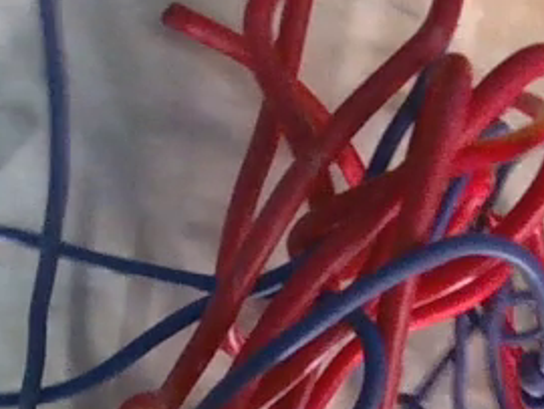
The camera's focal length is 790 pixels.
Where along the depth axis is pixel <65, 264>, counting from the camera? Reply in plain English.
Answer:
Approximately 91 mm.
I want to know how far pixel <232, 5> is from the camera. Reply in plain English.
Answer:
Estimated at 100 mm.
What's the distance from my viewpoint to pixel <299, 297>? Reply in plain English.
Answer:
It's roughly 78 mm from the lens.
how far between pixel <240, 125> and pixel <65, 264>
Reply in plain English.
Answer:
approx 29 mm
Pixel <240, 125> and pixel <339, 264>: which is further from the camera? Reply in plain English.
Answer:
That would be pixel <240, 125>.
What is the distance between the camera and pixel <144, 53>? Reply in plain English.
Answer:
Somewhere near 94 mm.
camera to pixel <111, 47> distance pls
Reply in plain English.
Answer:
91 mm from the camera.
